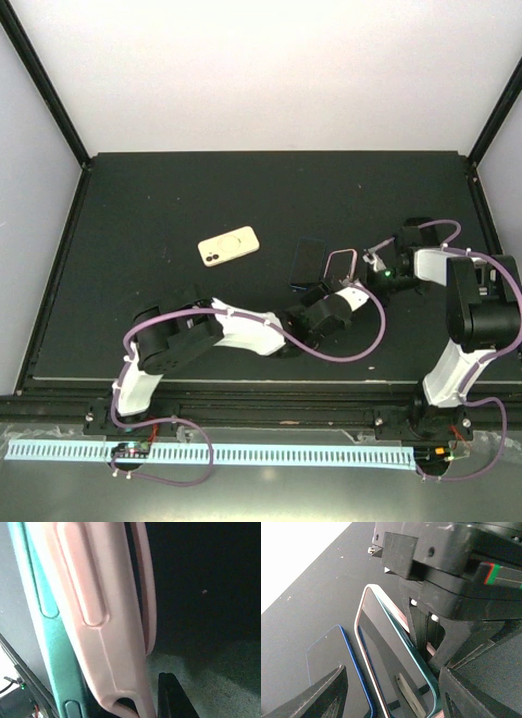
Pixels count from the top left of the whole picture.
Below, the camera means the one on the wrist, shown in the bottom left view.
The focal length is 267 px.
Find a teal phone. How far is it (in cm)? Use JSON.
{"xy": [39, 581], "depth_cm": 5.8}
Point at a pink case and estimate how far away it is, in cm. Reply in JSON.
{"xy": [80, 554], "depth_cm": 4.6}
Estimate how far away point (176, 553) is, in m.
0.086
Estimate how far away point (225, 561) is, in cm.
7.3
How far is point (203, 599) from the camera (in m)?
0.085
